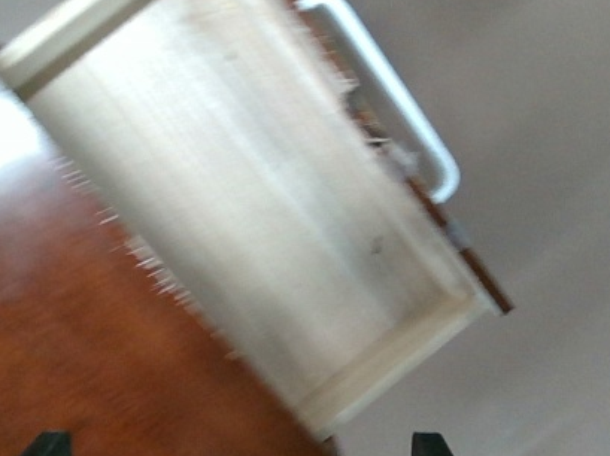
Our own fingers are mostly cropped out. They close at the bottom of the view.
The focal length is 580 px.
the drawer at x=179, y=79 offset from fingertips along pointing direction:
24.9 cm
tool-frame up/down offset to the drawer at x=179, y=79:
Up: 14.4 cm
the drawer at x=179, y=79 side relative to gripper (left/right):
Left
